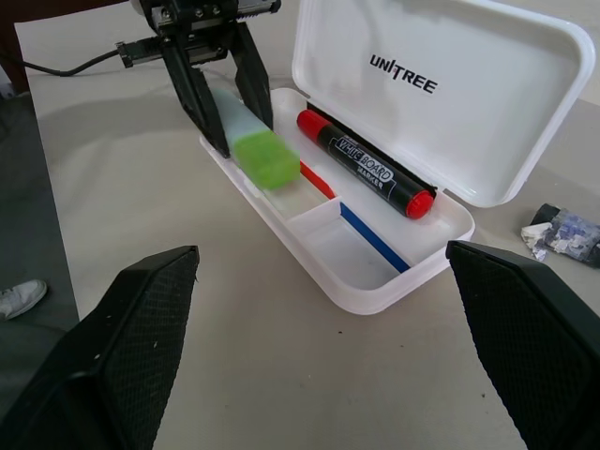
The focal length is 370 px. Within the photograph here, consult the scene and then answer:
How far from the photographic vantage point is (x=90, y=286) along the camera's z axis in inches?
7.78

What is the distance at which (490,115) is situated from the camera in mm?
187

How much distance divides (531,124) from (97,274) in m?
0.23

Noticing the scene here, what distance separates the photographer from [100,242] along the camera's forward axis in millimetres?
220

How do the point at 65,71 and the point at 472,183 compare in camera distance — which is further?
the point at 65,71

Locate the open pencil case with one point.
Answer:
(376, 281)

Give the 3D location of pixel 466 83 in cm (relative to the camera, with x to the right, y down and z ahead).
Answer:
(8.9, -7.4, 19.1)

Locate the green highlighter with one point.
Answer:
(254,140)

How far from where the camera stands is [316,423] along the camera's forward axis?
14.3cm

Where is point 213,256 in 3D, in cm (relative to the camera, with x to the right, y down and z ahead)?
(-4.6, 1.8, 20.7)

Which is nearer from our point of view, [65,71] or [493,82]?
[493,82]

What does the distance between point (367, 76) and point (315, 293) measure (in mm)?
149

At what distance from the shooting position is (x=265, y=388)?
0.505ft

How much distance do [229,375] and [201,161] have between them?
0.16 metres

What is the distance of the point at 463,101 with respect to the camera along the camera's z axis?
0.20 metres

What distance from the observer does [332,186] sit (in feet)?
0.80

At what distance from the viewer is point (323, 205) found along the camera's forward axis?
20.6 cm

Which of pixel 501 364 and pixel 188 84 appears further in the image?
pixel 188 84

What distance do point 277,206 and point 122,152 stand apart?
0.469 ft
